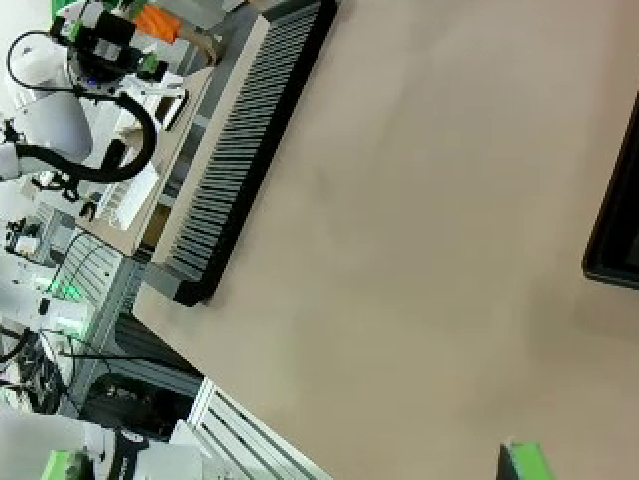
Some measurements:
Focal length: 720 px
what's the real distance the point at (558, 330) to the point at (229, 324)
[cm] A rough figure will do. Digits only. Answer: 48
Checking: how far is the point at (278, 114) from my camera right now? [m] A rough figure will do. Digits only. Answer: 0.92
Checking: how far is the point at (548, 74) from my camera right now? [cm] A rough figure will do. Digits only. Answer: 52
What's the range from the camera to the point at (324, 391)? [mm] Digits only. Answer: 607
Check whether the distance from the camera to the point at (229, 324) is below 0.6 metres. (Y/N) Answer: N.
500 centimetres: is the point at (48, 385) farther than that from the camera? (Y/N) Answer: N.
